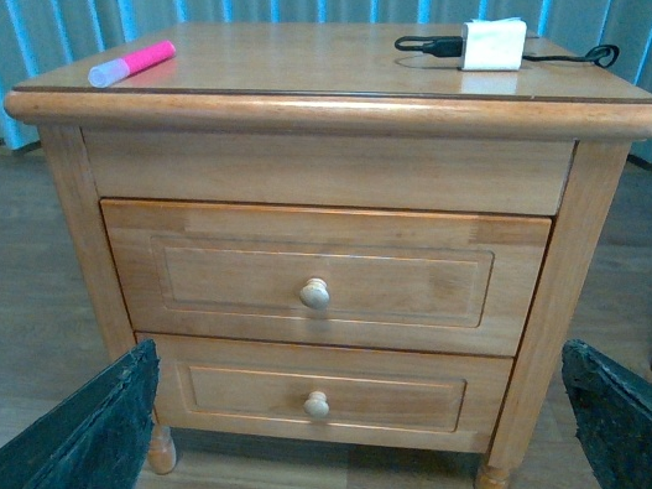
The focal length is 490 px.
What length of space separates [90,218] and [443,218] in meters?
0.30

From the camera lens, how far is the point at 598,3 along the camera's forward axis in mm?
1221

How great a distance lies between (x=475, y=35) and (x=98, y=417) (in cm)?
40.0

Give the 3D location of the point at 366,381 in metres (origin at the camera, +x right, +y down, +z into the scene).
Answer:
(0.040, 0.137, 0.492)

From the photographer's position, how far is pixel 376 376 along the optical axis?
489mm

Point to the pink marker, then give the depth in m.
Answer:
(134,62), 0.390 m

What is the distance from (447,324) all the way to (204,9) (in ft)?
3.88

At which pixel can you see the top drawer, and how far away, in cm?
(323,276), 42.6 cm

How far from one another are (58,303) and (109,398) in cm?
97.2

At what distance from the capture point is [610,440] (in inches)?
3.43

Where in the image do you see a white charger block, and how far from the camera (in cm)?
(495, 42), 39.2 cm

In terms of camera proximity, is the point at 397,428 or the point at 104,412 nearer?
the point at 104,412

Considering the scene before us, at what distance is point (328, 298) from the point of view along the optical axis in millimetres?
417

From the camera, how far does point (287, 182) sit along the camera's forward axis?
1.257 feet

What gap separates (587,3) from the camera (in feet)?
4.01

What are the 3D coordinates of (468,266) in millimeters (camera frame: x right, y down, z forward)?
(117, 18, 410)

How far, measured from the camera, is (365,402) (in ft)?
1.67

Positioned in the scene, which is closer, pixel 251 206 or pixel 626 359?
pixel 251 206

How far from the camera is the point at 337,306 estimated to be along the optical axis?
443 mm

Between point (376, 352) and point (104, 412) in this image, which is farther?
point (376, 352)
